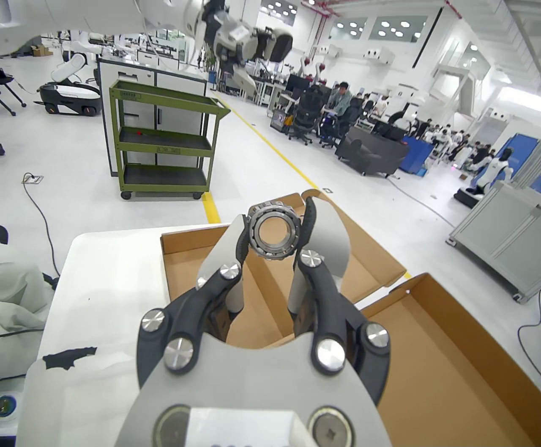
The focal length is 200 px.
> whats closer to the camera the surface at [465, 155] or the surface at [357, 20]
The surface at [465, 155]
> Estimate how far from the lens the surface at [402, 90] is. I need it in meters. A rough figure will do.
2.5m
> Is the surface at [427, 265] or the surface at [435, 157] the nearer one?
The surface at [427, 265]
